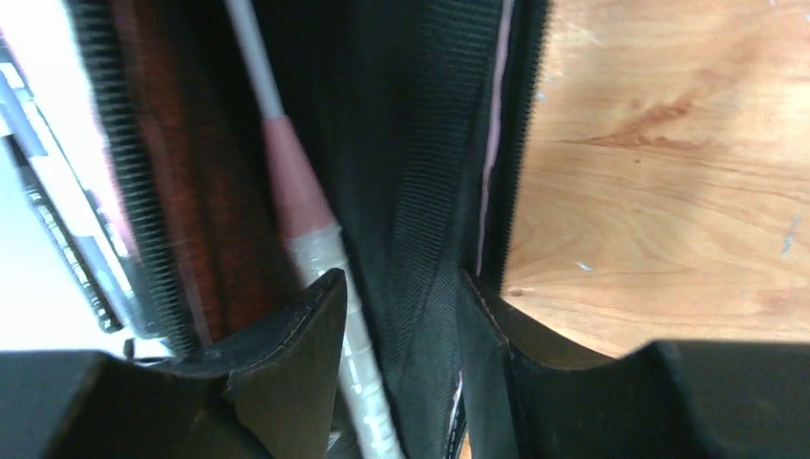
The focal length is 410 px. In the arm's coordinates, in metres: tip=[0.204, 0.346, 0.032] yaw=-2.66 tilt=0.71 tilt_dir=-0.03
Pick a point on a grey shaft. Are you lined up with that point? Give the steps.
Grey shaft: pixel (263, 67)
Spot straight below the gripper: (402, 262)
Offset right in the image ≈ -0.045 m
Offset up in the image ≈ 0.069 m
Image right, in the arm's axes = (cos(yaw), sin(yaw)) = (cos(-2.66), sin(-2.66)) = (-0.886, -0.463)
Image up, in the arm's axes = (-sin(yaw), cos(yaw)) = (0.463, -0.886)
Move = offset right × image right + offset up × image up = -0.045 × (-0.886, -0.463) + 0.069 × (0.463, -0.886) = (0.072, -0.040) m
Target = tip + move = (0.204, 0.346) + (0.072, -0.040) = (0.276, 0.306) m
Length of the move = √(0.072² + (-0.040)²) = 0.082 m
Lined up (within 0.02 m)? 0.082 ≥ 0.02, so no
